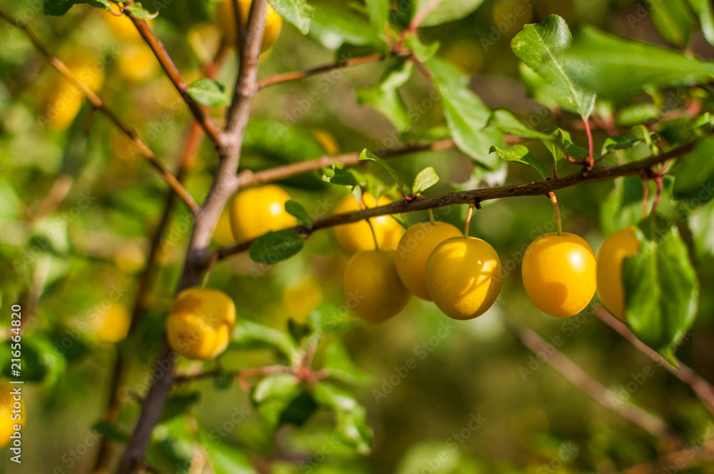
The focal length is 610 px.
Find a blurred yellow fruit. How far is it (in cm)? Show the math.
Location: (615, 268)
Edge pixels: (608, 310), (621, 229)
Size in pixels = √((621 − 608)² + (310 − 229)²) = 82 px
Real size ≈ 2.7 cm
Distance from the camera = focal length × real size ÷ size in pixels = 610 × 2.7 ÷ 82 = 20.1 cm
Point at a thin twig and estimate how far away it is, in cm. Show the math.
Location: (468, 196)
Edge pixels: (200, 257), (690, 150)
Size in pixels = √((690 − 200)² + (257 − 150)²) = 502 px
Real size ≈ 14.8 cm
Distance from the camera = focal length × real size ÷ size in pixels = 610 × 14.8 ÷ 502 = 18.0 cm
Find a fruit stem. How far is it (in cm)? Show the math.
Location: (557, 212)
Edge pixels: (551, 190), (561, 236)
Size in pixels = √((561 − 551)² + (236 − 190)²) = 47 px
Real size ≈ 1.4 cm
Distance from the camera = focal length × real size ÷ size in pixels = 610 × 1.4 ÷ 47 = 18.2 cm
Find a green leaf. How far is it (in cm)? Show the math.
Location: (661, 291)
Edge pixels: (661, 354), (662, 231)
Size in pixels = √((662 − 661)² + (354 − 231)²) = 123 px
Real size ≈ 3.7 cm
Distance from the camera = focal length × real size ÷ size in pixels = 610 × 3.7 ÷ 123 = 18.3 cm
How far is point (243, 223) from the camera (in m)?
0.28
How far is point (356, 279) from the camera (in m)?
0.23
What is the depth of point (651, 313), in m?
0.18
